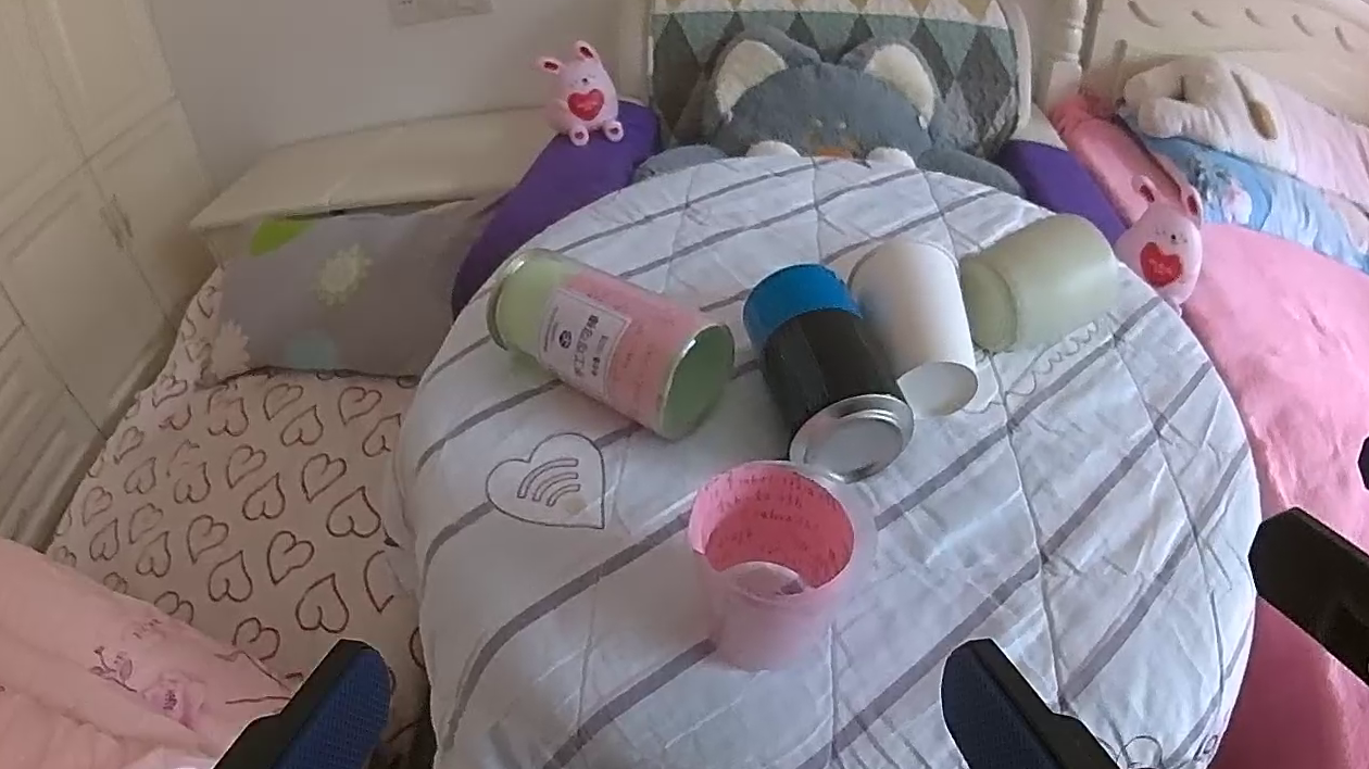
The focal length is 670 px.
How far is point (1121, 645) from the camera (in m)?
0.25
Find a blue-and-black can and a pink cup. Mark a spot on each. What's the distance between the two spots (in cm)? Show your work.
Blue-and-black can: pixel (829, 378), depth ~ 30.9 cm
Pink cup: pixel (775, 544), depth ~ 29.4 cm
Offset in the image plane ~ 8.1 cm
Depth offset = 30.9 - 29.4 = 1.5 cm
Distance = sqrt(offset in the image plane**2 + depth offset**2) = sqrt(8.1**2 + 1.5**2) = 8.2 cm
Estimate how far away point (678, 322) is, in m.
0.34
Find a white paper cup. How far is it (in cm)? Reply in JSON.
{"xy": [907, 285], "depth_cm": 35.4}
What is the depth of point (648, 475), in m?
0.35
